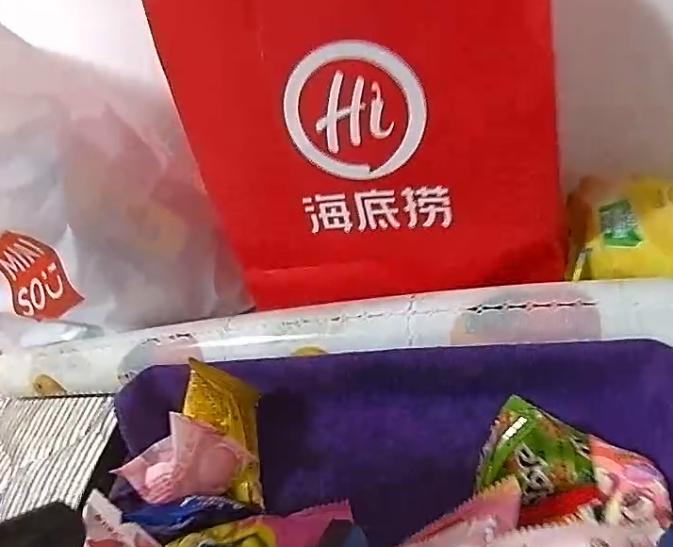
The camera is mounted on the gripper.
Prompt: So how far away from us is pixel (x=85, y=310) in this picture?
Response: It's roughly 42.7cm from the lens.

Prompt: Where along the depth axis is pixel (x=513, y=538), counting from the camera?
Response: Roughly 19.4cm from the viewpoint.

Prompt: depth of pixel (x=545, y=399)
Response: I'd say 29.5cm.

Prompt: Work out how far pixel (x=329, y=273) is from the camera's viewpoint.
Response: Pixel (x=329, y=273) sits about 40.0cm away.

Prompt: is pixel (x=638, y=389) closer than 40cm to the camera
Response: Yep.

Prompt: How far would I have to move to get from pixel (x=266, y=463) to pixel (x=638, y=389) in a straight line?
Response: Looks like 21.5cm.

